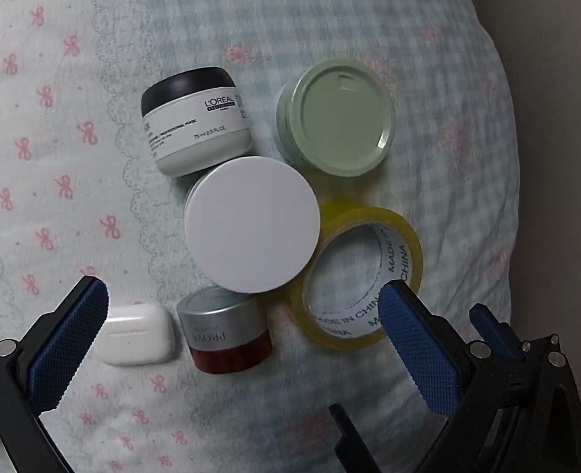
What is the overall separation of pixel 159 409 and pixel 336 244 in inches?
7.26

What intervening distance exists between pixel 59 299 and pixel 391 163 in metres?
0.254

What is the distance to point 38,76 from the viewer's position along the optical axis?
137mm

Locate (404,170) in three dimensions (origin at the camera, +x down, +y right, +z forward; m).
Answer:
(-0.047, 0.087, 0.229)

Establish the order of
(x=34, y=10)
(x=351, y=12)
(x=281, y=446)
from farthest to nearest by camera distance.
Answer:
(x=281, y=446) > (x=351, y=12) > (x=34, y=10)

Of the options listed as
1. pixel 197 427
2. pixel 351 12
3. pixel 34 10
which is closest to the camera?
pixel 34 10

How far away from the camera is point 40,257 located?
0.539ft

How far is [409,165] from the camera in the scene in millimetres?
231

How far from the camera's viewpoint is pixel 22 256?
159mm

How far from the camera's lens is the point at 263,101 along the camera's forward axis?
0.623 feet

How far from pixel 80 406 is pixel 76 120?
8.54 inches

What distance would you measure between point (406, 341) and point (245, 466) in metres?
0.246

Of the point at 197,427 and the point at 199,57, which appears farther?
the point at 197,427

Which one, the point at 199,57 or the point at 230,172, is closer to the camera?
the point at 230,172

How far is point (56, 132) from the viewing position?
152mm

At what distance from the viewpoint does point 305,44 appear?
18.9cm

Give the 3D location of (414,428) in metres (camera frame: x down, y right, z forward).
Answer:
(0.229, 0.153, 0.311)

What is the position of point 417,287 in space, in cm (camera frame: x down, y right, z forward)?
(3.8, 9.0, 21.2)

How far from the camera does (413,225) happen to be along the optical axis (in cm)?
24.2

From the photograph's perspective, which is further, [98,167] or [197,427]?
[197,427]

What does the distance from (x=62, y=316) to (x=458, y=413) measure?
110mm

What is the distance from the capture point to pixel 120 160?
0.561ft

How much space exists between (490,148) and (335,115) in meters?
0.201
